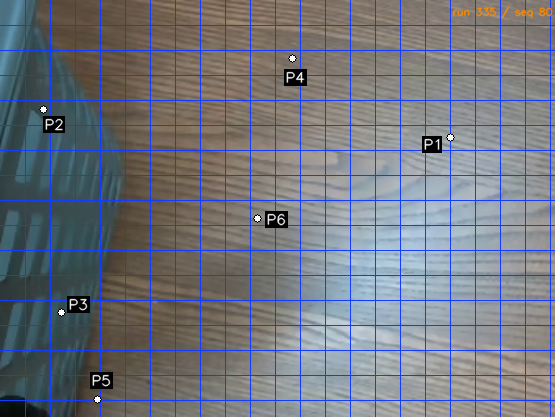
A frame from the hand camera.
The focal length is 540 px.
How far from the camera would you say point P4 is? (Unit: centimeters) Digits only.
41.6

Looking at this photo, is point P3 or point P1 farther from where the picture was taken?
point P1

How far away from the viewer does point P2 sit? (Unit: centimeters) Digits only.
20.1

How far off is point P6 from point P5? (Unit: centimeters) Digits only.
18.0

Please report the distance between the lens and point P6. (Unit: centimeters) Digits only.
40.6

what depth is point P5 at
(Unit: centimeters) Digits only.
39.4

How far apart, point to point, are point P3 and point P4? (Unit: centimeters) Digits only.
24.9

